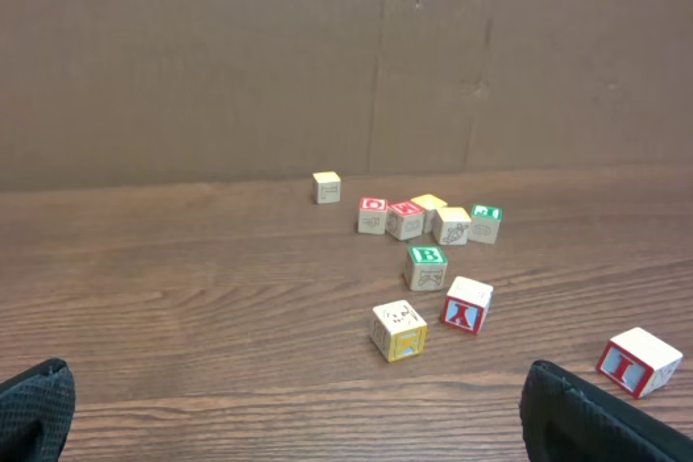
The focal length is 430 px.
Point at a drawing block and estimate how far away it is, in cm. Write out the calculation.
Position in the image: (639, 361)
Edges: (622, 386), (654, 337)
Span in the image = √((654 - 622)² + (386 - 337)²) = 59 px
Real span ≈ 4.0 cm
Distance = focal length · real span / span in the image = 430 · 4.0 / 59 = 29.2 cm
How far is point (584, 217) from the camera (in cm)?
49.5
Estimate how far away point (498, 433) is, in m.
0.263
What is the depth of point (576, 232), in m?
0.469
